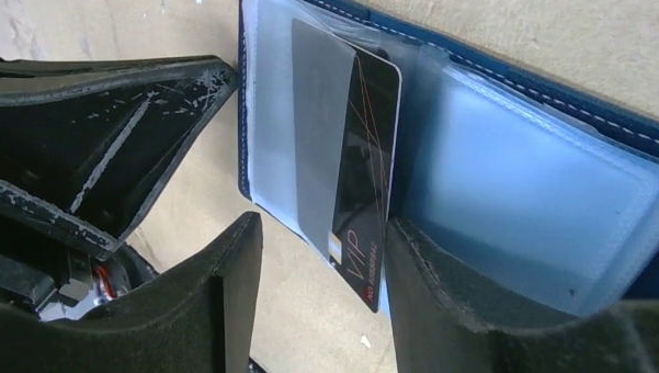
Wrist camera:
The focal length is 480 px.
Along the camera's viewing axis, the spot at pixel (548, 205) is 11.0 centimetres out.
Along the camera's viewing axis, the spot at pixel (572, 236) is 10.9 centimetres out.
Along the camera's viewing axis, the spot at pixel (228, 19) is 18.6 centimetres out.
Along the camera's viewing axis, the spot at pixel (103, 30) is 27.3 centimetres out.
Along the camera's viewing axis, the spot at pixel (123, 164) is 17.7 centimetres out.
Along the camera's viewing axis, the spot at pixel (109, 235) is 17.3 centimetres out.
